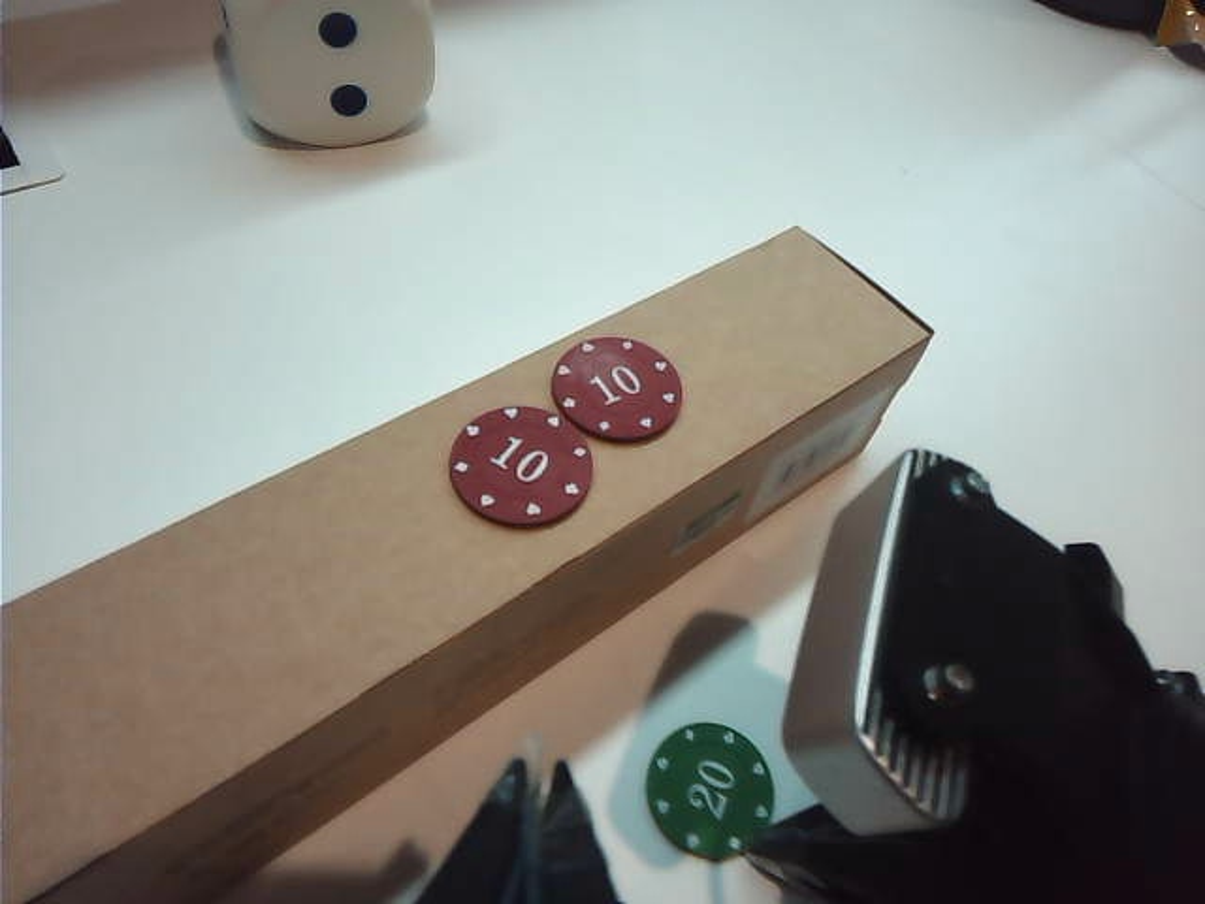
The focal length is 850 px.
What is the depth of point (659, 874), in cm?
24.0
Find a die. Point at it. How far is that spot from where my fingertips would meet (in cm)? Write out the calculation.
Where the fingertips would meet: pixel (534, 796), depth ~ 9.5 cm
Die: pixel (336, 74), depth ~ 36.7 cm
Forward = object depth - fingertip depth = 36.7 - 9.5 = 27.2 cm
Right of the fingertips ~ -11.1 cm
Down from the fingertips ~ -20.0 cm
Total distance = sqrt(forward**2 + right**2 + down**2) = sqrt(27.2**2 + (-11.1)**2 + (-20.0)**2) = 35.5 cm
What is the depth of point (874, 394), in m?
0.290
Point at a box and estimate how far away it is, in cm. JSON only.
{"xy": [215, 686], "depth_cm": 18.7}
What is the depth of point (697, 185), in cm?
42.0
